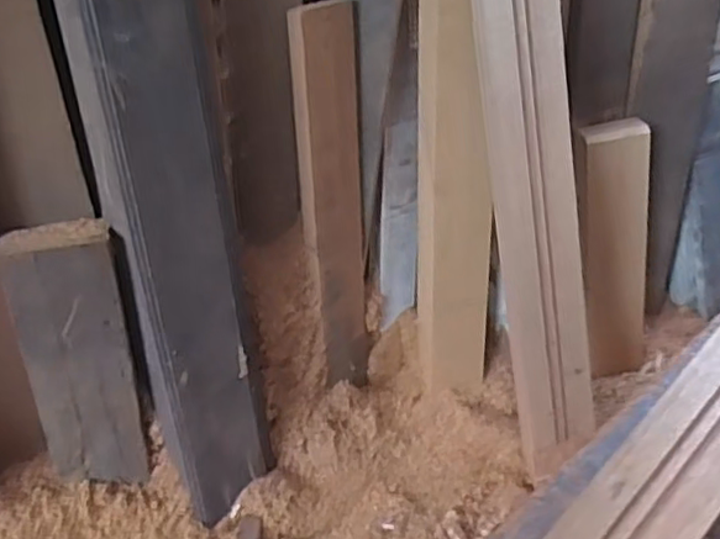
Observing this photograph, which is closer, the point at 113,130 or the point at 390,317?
the point at 113,130

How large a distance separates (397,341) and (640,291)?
431 millimetres

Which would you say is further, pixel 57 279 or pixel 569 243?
pixel 569 243

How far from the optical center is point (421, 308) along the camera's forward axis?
127.1cm

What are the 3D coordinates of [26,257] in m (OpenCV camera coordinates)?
(-0.368, -0.014, 0.823)

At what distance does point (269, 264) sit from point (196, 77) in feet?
1.072

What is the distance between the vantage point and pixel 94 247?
859 millimetres

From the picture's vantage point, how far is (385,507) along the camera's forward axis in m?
1.157

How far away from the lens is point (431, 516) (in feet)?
3.743

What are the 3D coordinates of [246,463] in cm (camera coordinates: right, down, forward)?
(-16.2, 27.7, 106.9)

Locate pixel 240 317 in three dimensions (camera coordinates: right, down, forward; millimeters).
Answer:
(-163, 65, 1016)

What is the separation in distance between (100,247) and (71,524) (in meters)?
0.374

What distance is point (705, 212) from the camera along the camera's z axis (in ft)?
4.363

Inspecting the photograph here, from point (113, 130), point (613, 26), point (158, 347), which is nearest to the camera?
point (113, 130)

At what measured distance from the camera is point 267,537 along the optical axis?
1072 mm

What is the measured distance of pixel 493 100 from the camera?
3.238 ft

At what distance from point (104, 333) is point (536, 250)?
0.587 m

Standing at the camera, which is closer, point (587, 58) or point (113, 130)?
point (113, 130)

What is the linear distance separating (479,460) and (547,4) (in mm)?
700

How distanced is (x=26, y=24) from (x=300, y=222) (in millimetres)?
444

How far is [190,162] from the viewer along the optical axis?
86.8 cm

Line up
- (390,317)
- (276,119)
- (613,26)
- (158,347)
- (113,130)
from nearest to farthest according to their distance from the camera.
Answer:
(113,130), (158,347), (276,119), (613,26), (390,317)

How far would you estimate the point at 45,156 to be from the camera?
0.857m
